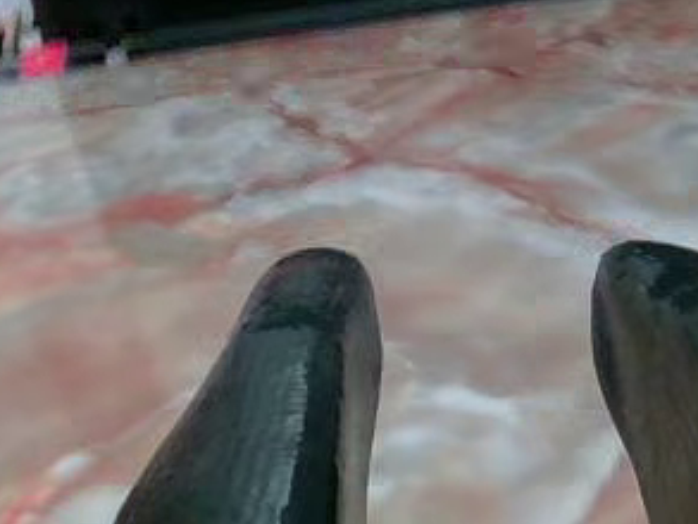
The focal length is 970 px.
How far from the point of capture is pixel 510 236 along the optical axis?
406mm

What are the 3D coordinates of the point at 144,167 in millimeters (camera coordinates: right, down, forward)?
(-120, -56, 562)

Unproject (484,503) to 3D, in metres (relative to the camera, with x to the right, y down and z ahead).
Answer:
(0.037, 0.065, 0.263)

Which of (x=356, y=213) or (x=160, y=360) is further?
(x=356, y=213)

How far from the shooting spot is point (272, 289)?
0.09 metres

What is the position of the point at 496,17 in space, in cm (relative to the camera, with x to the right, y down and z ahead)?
(12.1, -20.2, 77.6)

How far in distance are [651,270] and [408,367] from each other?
240 mm

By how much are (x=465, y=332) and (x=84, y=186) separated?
0.29 metres

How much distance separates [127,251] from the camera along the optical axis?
1.498 feet

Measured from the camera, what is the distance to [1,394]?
0.36m

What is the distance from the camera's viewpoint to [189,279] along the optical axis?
1.366 ft

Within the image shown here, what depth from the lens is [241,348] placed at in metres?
0.08

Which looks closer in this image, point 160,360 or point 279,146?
point 160,360

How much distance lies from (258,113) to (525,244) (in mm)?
285

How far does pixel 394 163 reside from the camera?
50.5cm

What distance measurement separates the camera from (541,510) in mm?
256

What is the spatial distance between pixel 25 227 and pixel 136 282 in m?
0.12

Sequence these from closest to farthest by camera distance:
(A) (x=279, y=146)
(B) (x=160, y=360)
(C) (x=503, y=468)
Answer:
(C) (x=503, y=468) → (B) (x=160, y=360) → (A) (x=279, y=146)

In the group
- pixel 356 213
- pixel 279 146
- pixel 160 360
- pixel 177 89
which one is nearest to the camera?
pixel 160 360

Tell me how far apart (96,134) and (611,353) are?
0.58 metres

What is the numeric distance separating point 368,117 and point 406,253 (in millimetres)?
199

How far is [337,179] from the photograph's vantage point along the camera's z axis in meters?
0.50

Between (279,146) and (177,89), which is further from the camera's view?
(177,89)
